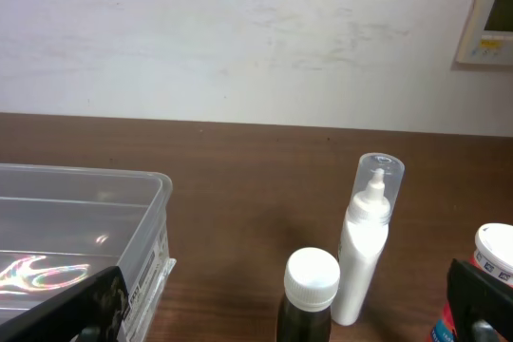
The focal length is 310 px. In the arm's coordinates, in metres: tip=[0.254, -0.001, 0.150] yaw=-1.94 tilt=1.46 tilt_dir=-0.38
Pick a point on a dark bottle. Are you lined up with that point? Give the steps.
Dark bottle: at (313, 269)
Where the gripper would land if it went straight down: below the image
Gap right in the image ~ 0.025 m
Gap up in the image ~ 0.052 m
Image right, in the arm's axes = (cos(yaw), sin(yaw)) = (cos(-1.94), sin(-1.94)) = (-0.361, -0.933)
Image up, in the arm's axes = (-sin(yaw), cos(yaw)) = (0.933, -0.361)
Move = gap right * image right + gap up * image up = 0.025 * (-0.361, -0.933) + 0.052 * (0.933, -0.361) = (0.039, -0.042) m
Goal = tip + move = (0.254, -0.001) + (0.039, -0.042) = (0.293, -0.043) m
Length of the move = sqrt(0.039**2 + (-0.042)**2) = 0.057 m
Lined up (within 0.02 m)? 0.057 >= 0.02, so no
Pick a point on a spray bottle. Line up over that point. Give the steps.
Spray bottle: at (381, 169)
Where the gripper would land if it went straight down: below the image
Gap right in the image ~ 0.074 m
Gap up in the image ~ 0.114 m
Image right, in the arm's axes = (cos(yaw), sin(yaw)) = (cos(-1.94), sin(-1.94)) = (-0.361, -0.933)
Image up, in the arm's axes = (-sin(yaw), cos(yaw)) = (0.933, -0.361)
Move = gap right * image right + gap up * image up = 0.074 * (-0.361, -0.933) + 0.114 * (0.933, -0.361) = (0.080, -0.110) m
Goal = tip + move = (0.254, -0.001) + (0.080, -0.110) = (0.334, -0.111) m
Length of the move = sqrt(0.080**2 + (-0.110)**2) = 0.136 m
Lined up before moving (within 0.02 m)? 0.136 >= 0.02, so no
